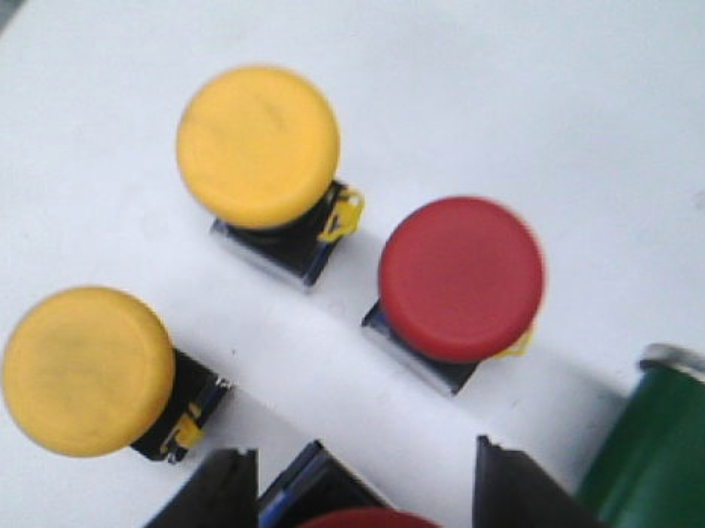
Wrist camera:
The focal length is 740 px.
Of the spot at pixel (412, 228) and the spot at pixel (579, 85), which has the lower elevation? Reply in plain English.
The one that's lower is the spot at pixel (579, 85).

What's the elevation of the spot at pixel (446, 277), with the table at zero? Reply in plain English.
The spot at pixel (446, 277) is 7.5 centimeters above the table.

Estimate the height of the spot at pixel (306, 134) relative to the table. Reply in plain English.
Relative to the table, the height of the spot at pixel (306, 134) is 7.5 centimeters.

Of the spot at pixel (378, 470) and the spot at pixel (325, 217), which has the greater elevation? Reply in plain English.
The one that's higher is the spot at pixel (325, 217).

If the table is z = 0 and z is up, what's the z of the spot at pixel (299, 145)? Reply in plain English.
Measured up from the table, the spot at pixel (299, 145) is at 7.5 centimeters.

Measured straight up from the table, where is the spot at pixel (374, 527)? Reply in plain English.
Measured up from the table, the spot at pixel (374, 527) is at 13.1 centimeters.

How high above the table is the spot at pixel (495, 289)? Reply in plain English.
The spot at pixel (495, 289) is 7.5 centimeters above the table.

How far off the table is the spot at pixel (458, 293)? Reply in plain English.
The spot at pixel (458, 293) is 7.5 centimeters above the table.

